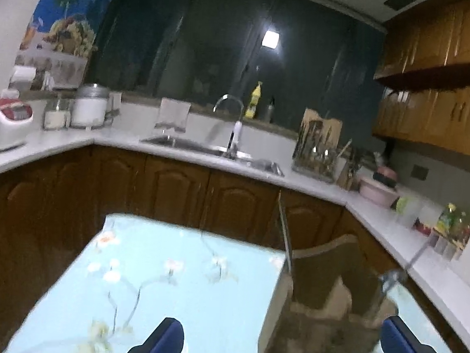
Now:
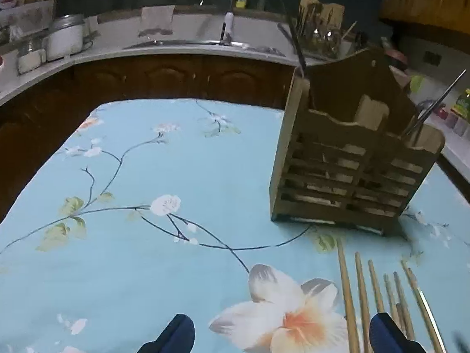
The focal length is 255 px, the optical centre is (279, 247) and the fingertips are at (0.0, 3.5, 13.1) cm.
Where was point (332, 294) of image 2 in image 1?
out of view
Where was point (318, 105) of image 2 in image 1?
[299, 296]
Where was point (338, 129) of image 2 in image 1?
[312, 321]
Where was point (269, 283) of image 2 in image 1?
out of view
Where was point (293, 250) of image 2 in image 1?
out of view
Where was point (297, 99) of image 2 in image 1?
[284, 294]
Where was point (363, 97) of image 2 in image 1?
[338, 279]
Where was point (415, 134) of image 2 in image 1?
[376, 307]
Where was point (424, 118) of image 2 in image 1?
[386, 290]
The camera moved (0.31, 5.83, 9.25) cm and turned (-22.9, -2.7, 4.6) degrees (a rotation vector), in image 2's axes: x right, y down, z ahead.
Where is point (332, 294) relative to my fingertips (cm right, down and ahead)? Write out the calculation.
In image 1: out of view, so can't triangulate
Depth ≈ 21.1 cm
Right of the camera ≈ 4.5 cm
Down from the camera ≈ 4.0 cm
Offset = (right, down, depth) − fingertips = (4.5, 4.0, 21.1) − (0.0, 3.5, 13.1) = (4.5, 0.5, 8.0) cm
Between the fingers? no
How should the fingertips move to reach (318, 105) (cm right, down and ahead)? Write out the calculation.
In image 1: (299, 296)
Lens distortion: too large to triangulate
Depth ≈ 21.7 cm
Right of the camera ≈ 3.7 cm
Down from the camera ≈ -13.7 cm
Offset = (right, down, depth) − fingertips = (3.7, -13.7, 21.7) − (0.0, 3.5, 13.1) = (3.7, -17.2, 8.6) cm
Between the fingers? no
